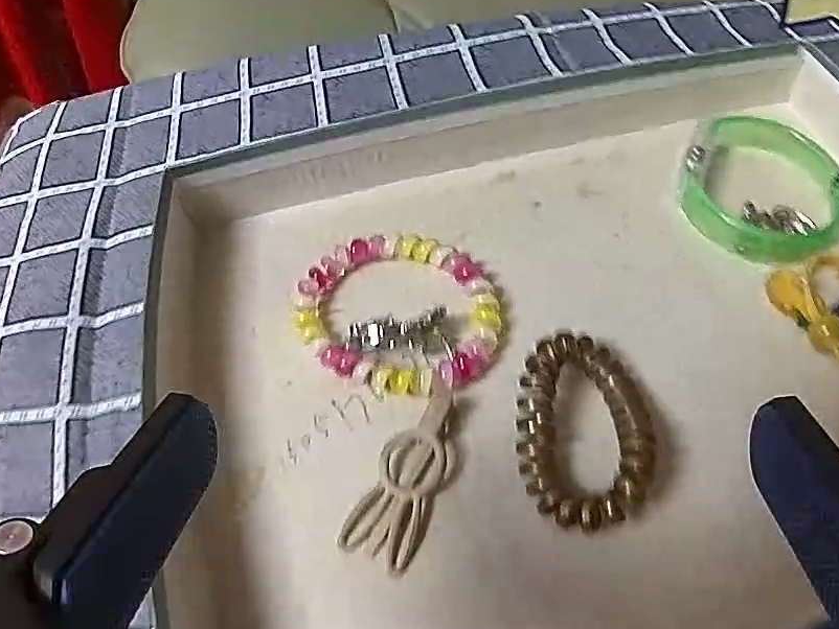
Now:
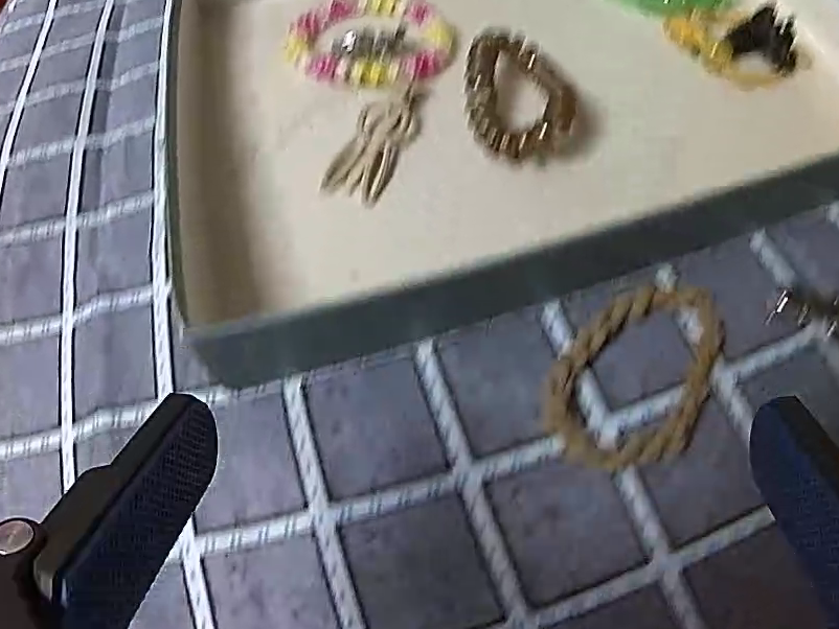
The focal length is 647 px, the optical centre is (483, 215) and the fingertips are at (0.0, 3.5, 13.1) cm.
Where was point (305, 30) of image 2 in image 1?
[320, 287]
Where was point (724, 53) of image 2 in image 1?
[837, 325]
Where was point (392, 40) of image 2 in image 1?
[426, 327]
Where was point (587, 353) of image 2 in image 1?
out of view
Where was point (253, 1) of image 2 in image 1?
[260, 218]
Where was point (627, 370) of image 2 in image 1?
out of view
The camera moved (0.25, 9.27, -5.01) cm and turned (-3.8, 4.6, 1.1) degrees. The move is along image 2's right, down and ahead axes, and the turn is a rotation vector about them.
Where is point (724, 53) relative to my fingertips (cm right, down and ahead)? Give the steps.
In image 1: (837, 325)
Lens distortion: too large to triangulate
Estimated depth ≈ 25.6 cm
Right of the camera ≈ 10.2 cm
Down from the camera ≈ -6.9 cm
From the fingertips = (right, down, depth) - fingertips = (10.2, -6.9, 25.6) - (0.0, 3.5, 13.1) = (10.2, -10.4, 12.5) cm
If I closed now, would that point be between the fingertips? no
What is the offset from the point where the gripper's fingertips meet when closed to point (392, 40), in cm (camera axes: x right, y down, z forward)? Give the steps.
In image 1: (426, 327)
Lens distortion: small
With the camera's turn undone = (426, 327) rotated by (3.8, -4.6, -1.1) degrees = (376, 286)
Parallax in y = 286 - 40 = 246 px
Pixels from centre = 286 - 215 = 71 px
Depth = (focal length · move down - pixels from centre · move ahead) / parallax = (647 · 9.27 - 71 · (-5.01)) / 246 = (5997.69 - (-355.71)) / 246 = 6353.4 / 246 = 25.8 cm
Right of the camera ≈ -3.8 cm
Down from the camera ≈ -7.3 cm
From the fingertips = (right, down, depth) - fingertips = (-3.8, -7.3, 25.8) - (0.0, 3.5, 13.1) = (-3.8, -10.8, 12.7) cm
If I closed now, would that point be between the fingertips? no
